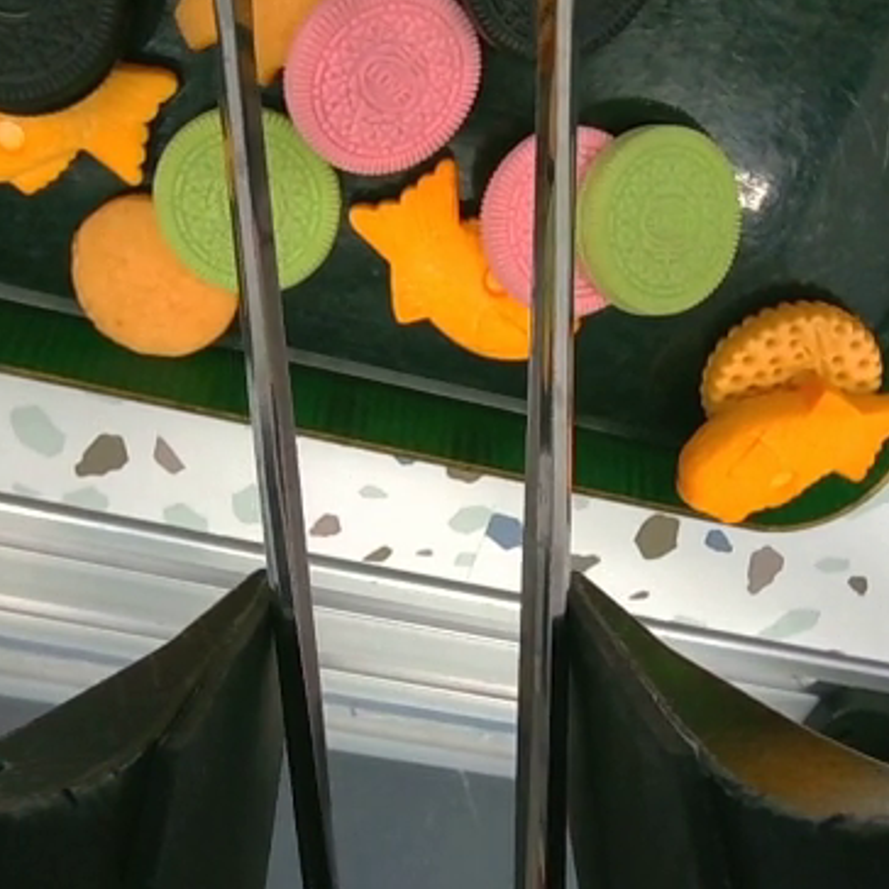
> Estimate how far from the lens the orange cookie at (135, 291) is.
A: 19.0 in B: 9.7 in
B: 9.7 in
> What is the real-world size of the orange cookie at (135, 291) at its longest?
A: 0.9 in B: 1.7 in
B: 1.7 in
